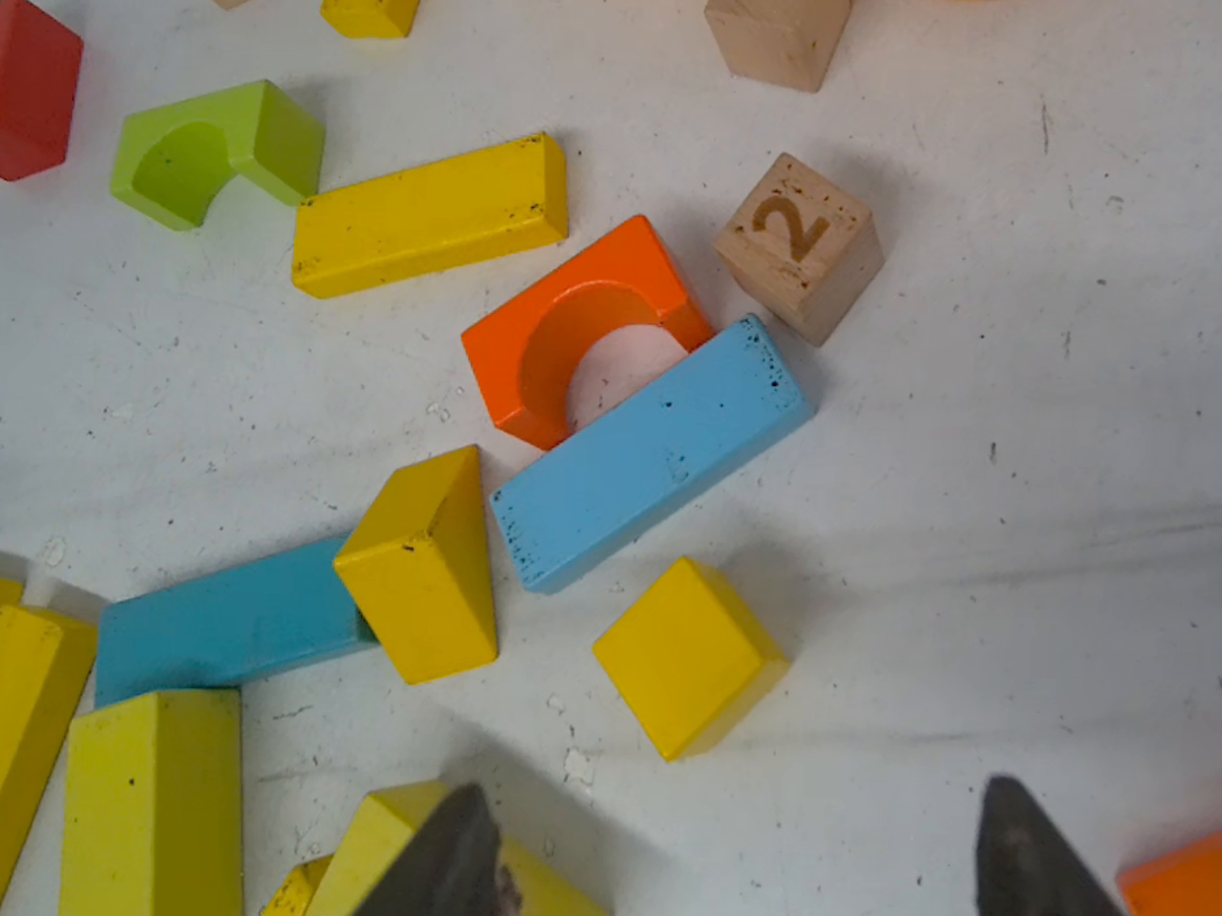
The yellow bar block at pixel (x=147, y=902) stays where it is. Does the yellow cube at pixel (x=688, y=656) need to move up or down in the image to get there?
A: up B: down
B
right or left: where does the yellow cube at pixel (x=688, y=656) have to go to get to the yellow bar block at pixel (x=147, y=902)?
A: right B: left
B
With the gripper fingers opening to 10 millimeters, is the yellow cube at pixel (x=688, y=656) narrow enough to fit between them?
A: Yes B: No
B
